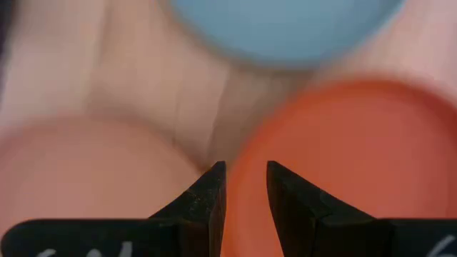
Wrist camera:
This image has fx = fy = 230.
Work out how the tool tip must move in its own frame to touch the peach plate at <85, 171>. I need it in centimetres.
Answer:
10.9 centimetres to the left; 2.8 centimetres down; 4.3 centimetres forward
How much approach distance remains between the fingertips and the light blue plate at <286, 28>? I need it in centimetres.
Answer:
7.4 centimetres
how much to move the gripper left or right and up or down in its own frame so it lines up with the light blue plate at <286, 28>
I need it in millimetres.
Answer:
29 millimetres to the right; 65 millimetres up
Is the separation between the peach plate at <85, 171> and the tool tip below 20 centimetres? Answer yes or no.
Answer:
yes
